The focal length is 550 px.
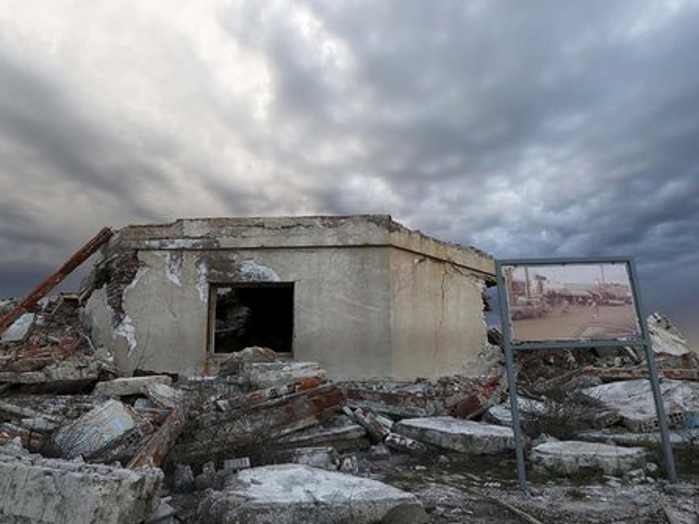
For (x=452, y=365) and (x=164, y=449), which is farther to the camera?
(x=452, y=365)

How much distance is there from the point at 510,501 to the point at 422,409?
2.65 metres

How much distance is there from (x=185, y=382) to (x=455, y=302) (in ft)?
15.5

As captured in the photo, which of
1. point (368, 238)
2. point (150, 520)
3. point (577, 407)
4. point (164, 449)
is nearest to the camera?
point (150, 520)

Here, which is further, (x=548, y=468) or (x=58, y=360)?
(x=58, y=360)

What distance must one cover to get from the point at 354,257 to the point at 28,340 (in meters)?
5.62

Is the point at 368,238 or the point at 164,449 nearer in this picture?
the point at 164,449

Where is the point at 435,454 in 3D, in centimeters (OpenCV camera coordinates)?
(84, 187, 534)

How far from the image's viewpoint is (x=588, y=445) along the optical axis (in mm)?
5054

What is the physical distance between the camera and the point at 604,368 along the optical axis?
9.07 meters

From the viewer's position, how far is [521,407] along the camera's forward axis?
6.84 m

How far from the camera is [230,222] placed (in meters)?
8.74

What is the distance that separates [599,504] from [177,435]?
137 inches

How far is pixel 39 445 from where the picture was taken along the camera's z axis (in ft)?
15.9

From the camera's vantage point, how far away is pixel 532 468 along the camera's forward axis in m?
4.79

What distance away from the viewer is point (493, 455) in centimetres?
533

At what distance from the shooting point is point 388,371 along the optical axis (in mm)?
8186

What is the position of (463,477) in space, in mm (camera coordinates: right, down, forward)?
(968, 1831, 4658)

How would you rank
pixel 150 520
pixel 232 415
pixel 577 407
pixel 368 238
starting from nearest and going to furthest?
pixel 150 520, pixel 232 415, pixel 577 407, pixel 368 238

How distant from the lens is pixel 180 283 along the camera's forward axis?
342 inches

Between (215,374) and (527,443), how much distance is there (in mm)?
4728

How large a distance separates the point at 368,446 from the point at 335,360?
2.79m

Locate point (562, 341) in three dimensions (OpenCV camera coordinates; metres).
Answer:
(1.82, 0.68, 4.70)
